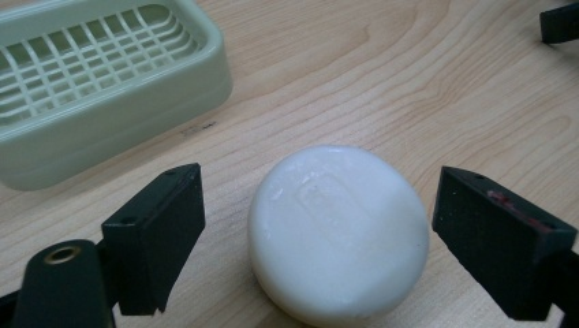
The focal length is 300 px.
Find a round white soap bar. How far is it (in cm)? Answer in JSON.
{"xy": [339, 228], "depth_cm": 10.1}
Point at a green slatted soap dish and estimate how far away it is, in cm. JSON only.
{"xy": [101, 123], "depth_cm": 13.1}
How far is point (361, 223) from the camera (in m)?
0.102
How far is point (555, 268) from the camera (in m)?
0.060
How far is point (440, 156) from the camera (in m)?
0.161
